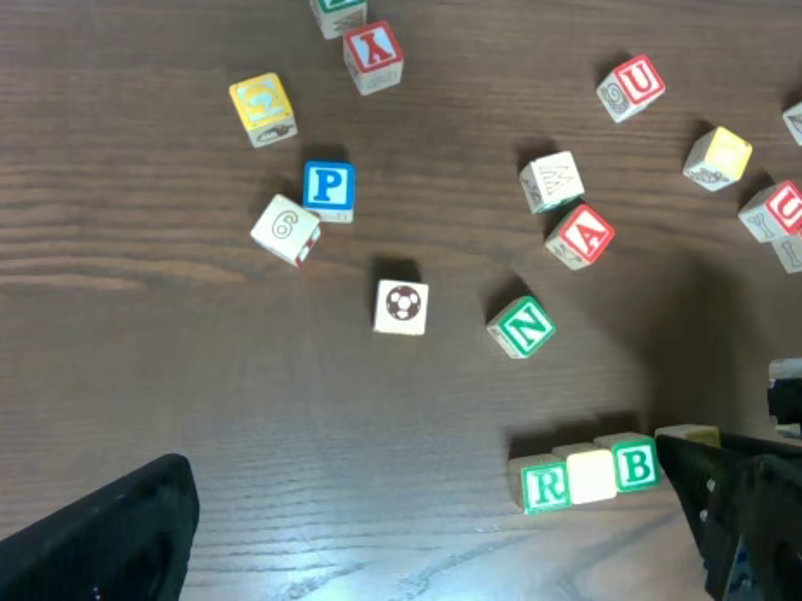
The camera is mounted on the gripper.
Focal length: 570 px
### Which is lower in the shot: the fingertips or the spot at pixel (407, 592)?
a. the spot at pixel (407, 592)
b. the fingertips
a. the spot at pixel (407, 592)

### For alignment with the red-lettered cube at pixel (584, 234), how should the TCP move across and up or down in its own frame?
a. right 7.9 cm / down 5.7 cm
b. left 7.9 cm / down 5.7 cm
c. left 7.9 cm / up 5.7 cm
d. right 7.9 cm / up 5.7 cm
a. right 7.9 cm / down 5.7 cm

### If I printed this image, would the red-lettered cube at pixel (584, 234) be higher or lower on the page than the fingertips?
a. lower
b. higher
b. higher

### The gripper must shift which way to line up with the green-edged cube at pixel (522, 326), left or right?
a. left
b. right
b. right

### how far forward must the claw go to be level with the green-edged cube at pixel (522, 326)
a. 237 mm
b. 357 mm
a. 237 mm

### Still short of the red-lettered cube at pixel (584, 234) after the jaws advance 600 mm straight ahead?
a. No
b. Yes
a. No

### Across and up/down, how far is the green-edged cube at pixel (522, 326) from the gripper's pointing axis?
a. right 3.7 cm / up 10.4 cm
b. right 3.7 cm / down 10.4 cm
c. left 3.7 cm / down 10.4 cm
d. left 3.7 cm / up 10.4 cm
b. right 3.7 cm / down 10.4 cm

